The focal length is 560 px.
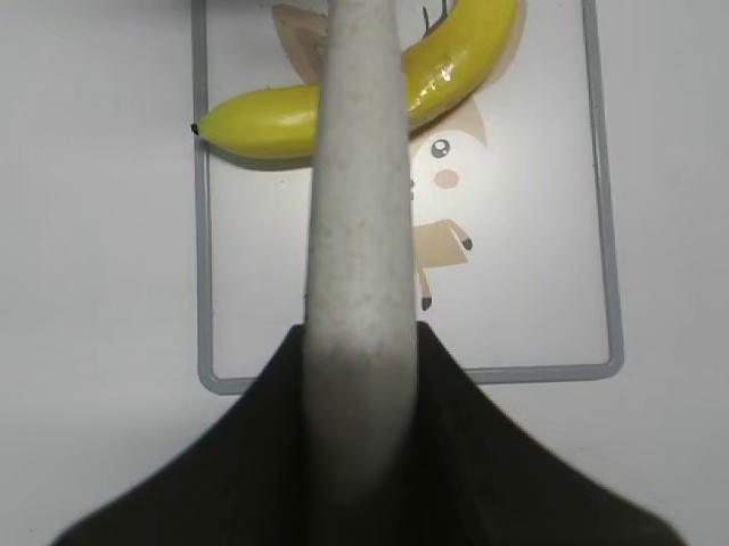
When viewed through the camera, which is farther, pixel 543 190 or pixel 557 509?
pixel 543 190

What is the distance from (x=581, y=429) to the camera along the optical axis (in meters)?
0.289

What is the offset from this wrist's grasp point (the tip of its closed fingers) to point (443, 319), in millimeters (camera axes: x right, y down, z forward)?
(41, 10, 170)

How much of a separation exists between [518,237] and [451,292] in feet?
0.151

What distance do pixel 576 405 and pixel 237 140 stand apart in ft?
0.719

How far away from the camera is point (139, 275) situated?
30.0cm

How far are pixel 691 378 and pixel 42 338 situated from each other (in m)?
0.339

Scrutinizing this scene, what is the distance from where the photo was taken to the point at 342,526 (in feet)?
0.245

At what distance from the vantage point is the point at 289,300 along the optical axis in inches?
11.55

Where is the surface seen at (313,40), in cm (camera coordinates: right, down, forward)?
(-2.9, -11.5, 30.4)

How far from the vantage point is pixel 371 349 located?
0.073 m

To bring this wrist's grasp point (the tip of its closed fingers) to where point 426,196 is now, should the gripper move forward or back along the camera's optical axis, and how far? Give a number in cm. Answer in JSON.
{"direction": "forward", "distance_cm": 17.5}

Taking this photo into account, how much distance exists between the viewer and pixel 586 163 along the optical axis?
0.297 metres

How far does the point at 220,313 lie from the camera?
294 mm

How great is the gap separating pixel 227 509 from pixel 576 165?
0.278 m

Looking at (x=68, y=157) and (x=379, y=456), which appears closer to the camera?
(x=379, y=456)

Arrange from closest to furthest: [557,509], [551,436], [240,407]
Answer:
1. [557,509]
2. [240,407]
3. [551,436]

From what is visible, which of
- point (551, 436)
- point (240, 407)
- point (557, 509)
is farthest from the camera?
point (551, 436)

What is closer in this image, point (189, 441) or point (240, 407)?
point (240, 407)

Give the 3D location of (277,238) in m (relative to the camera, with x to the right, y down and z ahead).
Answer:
(-0.047, -0.007, 0.296)

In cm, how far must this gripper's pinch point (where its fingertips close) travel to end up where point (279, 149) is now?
18.0

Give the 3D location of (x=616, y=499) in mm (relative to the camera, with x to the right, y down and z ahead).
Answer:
(28, 28, 63)

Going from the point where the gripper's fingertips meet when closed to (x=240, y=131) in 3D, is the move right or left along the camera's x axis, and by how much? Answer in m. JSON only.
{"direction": "left", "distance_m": 0.061}

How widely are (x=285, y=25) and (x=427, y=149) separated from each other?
4.05 inches

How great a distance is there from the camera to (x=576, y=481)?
6.7 centimetres

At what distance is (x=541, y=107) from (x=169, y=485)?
0.281m

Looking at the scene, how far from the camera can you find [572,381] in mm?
290
